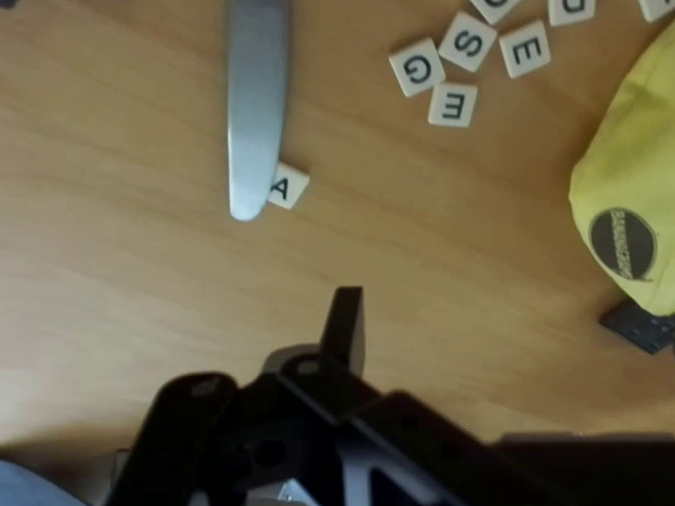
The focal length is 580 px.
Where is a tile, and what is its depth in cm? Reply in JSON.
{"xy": [468, 41], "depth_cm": 23.4}
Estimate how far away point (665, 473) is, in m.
0.088
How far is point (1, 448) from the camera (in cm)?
33.7
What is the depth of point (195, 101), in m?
0.231
